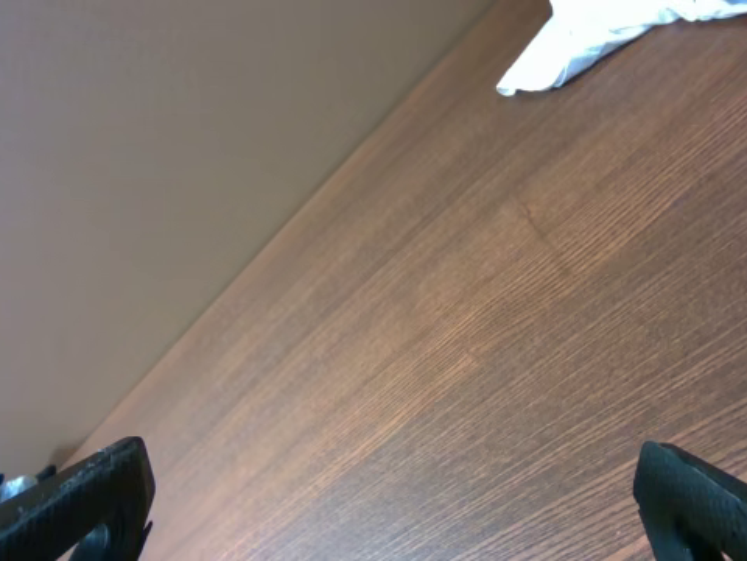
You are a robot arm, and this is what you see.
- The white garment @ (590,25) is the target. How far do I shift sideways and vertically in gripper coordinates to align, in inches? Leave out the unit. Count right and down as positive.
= (+5.4, -3.5)
